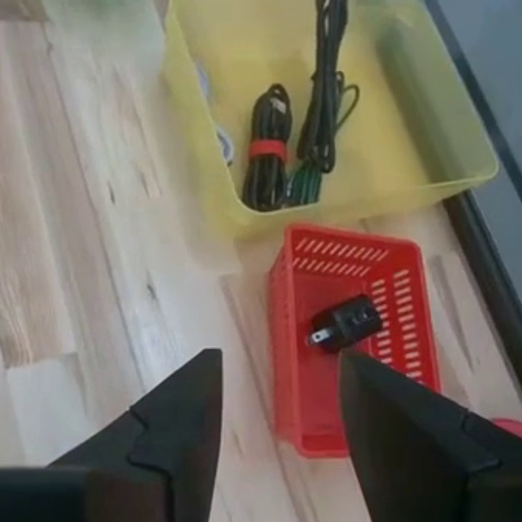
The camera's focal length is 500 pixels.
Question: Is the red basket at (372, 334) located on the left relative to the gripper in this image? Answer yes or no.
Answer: No

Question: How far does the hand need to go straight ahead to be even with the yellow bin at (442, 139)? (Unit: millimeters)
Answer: Around 389 millimeters to go.

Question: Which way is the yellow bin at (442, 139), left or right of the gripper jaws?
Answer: Easy: right.

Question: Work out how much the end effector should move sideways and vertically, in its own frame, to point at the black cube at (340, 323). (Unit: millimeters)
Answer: To center the black cube at (340, 323) on the tool axis, the gripper moves 65 millimeters to the right and 100 millimeters down.

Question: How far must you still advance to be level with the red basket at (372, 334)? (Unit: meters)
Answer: Estimated 0.263 meters.

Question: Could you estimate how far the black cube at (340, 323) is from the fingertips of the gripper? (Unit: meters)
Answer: Around 0.263 meters to the black cube at (340, 323).

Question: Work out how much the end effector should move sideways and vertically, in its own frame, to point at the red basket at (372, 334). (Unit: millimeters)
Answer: Shift 98 millimeters to the right and 123 millimeters down.

